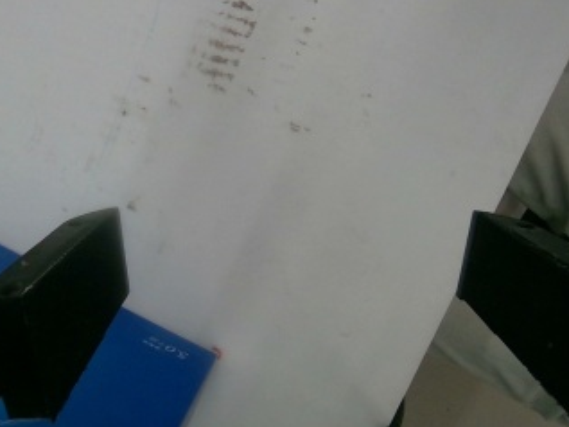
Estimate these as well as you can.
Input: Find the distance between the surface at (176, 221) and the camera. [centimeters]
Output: It's about 30.6 centimeters away.
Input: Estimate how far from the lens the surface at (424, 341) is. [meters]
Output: Estimated at 0.306 meters.
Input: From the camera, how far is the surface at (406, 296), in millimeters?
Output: Depth: 305 millimeters.
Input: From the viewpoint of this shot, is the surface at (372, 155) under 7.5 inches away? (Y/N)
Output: N
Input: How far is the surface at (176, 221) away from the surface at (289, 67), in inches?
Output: It comes to 5.9 inches.
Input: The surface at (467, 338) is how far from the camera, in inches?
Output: 17.1 inches, roughly.
